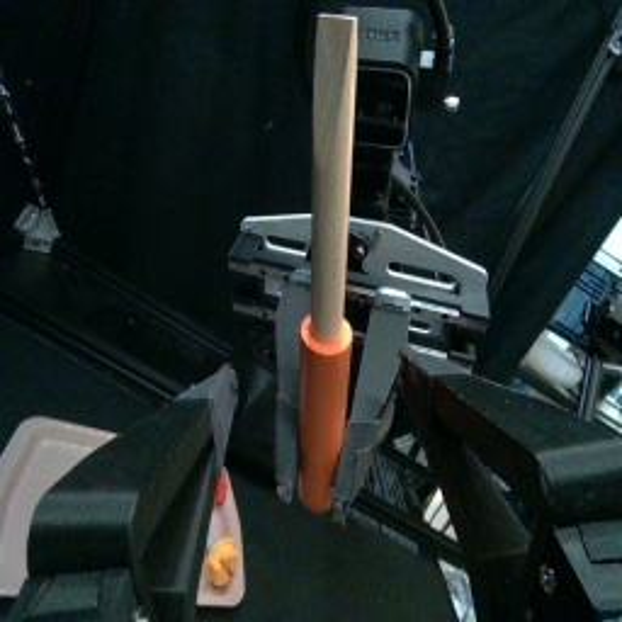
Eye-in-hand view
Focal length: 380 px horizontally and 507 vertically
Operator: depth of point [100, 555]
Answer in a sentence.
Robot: Point [100, 555] appears at a camera distance of 0.069m.
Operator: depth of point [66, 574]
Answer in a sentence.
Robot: Point [66, 574] appears at a camera distance of 0.069m.
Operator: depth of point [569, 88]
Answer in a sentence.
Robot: Point [569, 88] appears at a camera distance of 0.702m.
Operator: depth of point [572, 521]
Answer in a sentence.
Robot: Point [572, 521] appears at a camera distance of 0.071m.
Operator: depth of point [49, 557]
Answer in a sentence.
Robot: Point [49, 557] appears at a camera distance of 0.068m.
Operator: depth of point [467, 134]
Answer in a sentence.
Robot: Point [467, 134] appears at a camera distance of 0.728m.
